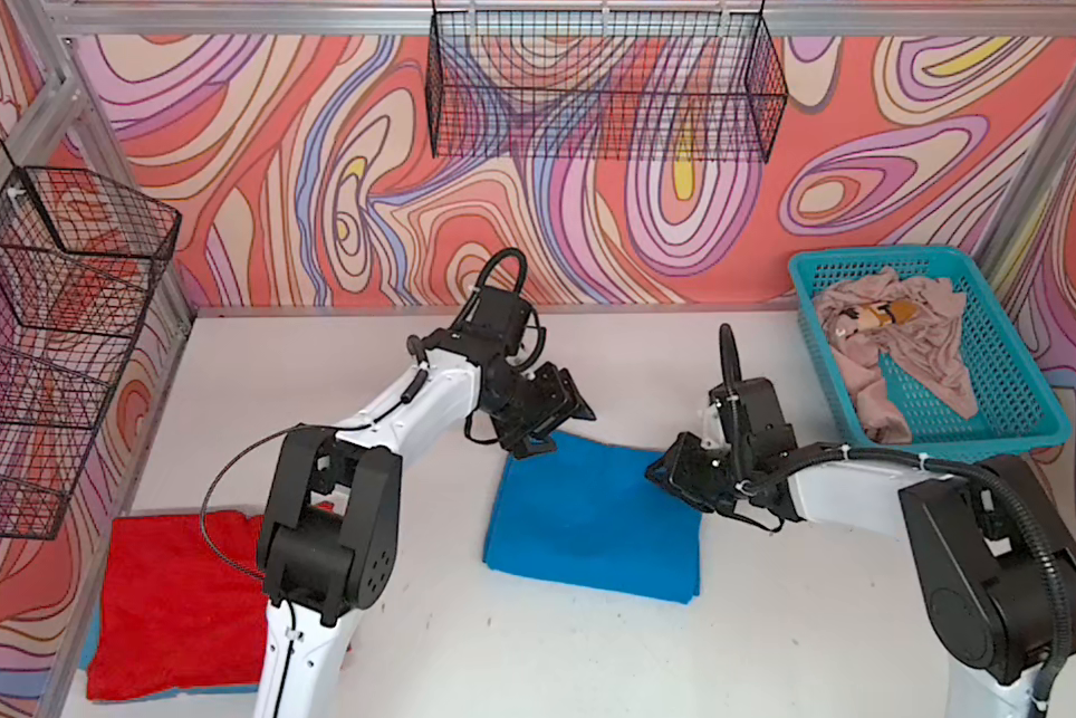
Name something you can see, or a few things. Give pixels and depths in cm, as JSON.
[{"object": "beige t shirt", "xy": [918, 323], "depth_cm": 117.7}, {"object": "aluminium horizontal back bar", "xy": [67, 18], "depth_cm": 90.7}]
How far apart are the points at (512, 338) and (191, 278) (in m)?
0.614
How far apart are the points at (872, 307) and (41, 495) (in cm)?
102.7
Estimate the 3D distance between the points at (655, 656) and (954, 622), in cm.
39.9
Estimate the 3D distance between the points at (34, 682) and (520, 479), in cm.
59.2
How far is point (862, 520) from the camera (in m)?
0.673
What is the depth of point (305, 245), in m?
1.189
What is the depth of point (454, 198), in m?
1.134
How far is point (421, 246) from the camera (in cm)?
119.8
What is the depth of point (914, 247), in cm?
120.6
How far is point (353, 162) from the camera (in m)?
1.092
